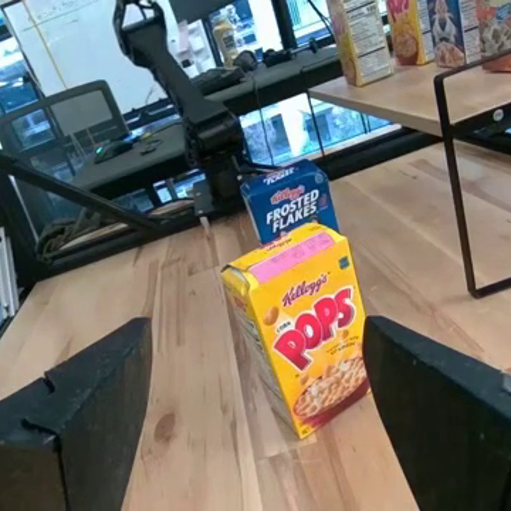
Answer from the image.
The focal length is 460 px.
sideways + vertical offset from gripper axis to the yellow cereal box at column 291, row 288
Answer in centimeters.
Right 3.1 cm, down 5.8 cm
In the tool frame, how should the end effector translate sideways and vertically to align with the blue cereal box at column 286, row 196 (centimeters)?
Right 4.8 cm, down 4.0 cm
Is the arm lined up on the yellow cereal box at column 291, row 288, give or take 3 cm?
No
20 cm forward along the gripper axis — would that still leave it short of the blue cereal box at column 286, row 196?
Yes
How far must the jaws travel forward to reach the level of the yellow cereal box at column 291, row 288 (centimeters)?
15.2 cm
